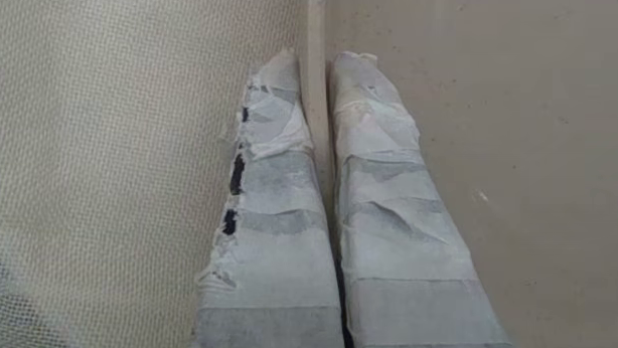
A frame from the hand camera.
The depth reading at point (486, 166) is 0.196 meters.
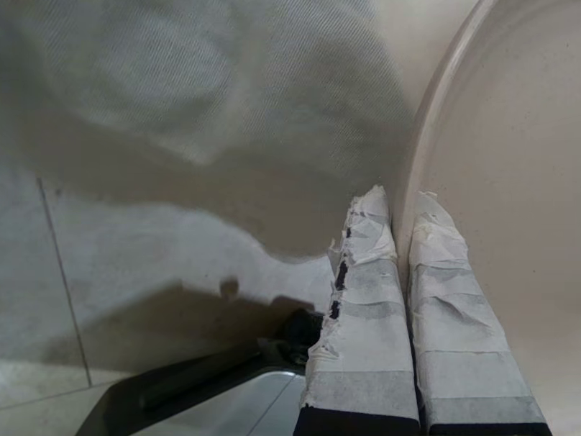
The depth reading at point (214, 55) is 0.157 meters.
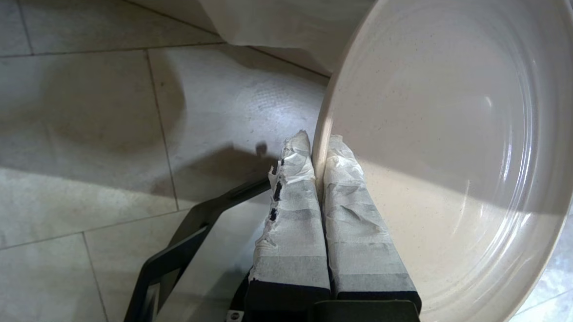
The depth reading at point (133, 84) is 0.594 meters.
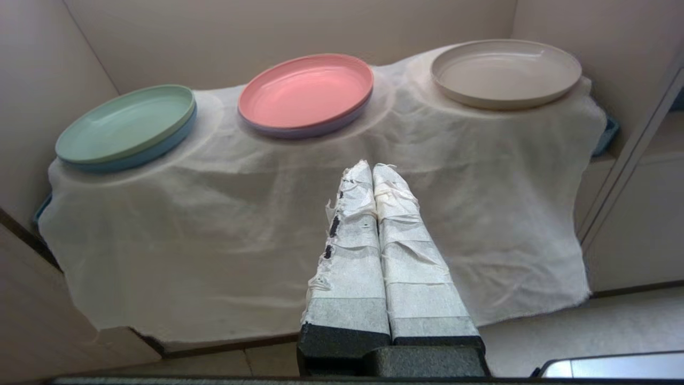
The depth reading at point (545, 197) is 0.458 meters.
